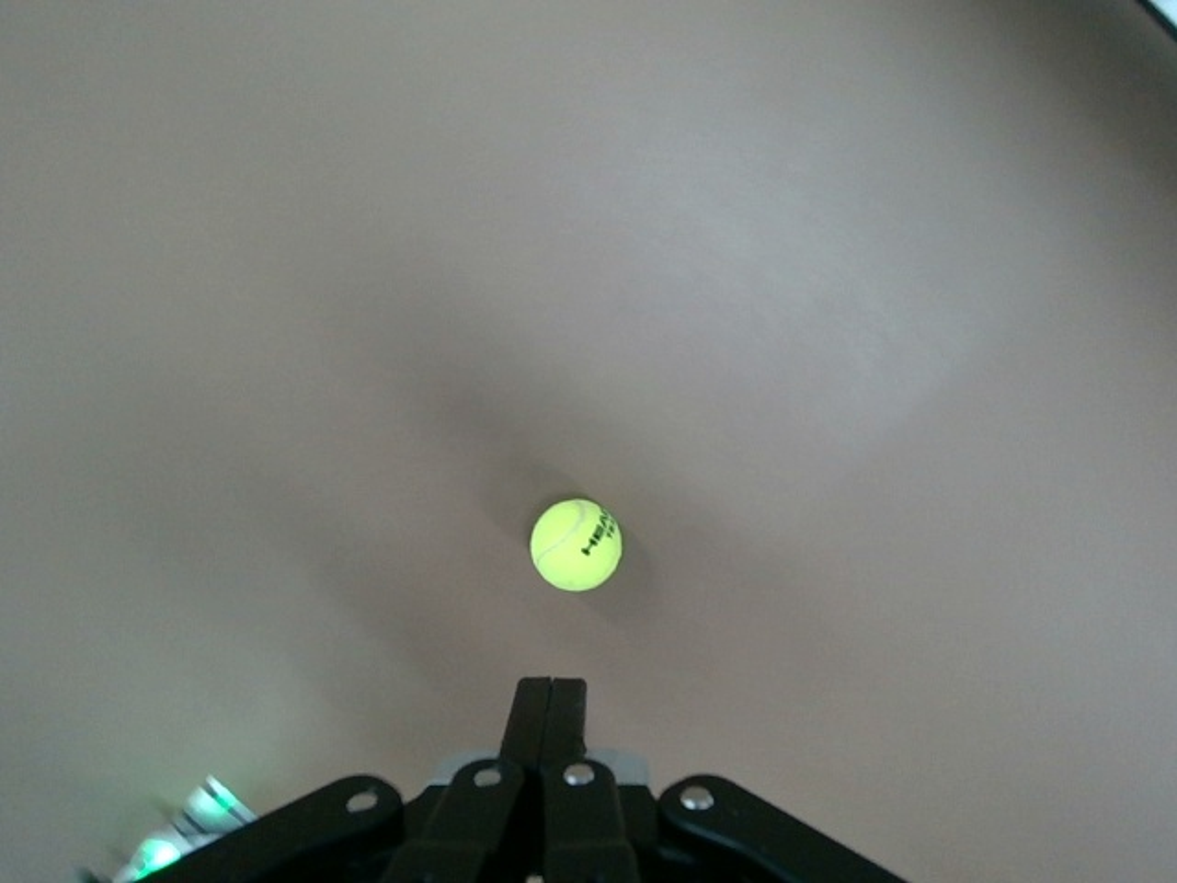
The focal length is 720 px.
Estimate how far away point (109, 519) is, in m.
0.589
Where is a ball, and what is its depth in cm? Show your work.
Pixel: (574, 545)
Endpoints: (530, 545), (622, 545)
Apparent size = 622 - 530 = 92 px
Physical size ≈ 6.8 cm
Distance from the camera = focal length * physical size / apparent size = 720 * 6.8 / 92 = 53.2 cm
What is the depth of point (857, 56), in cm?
48.0
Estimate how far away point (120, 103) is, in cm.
53.0
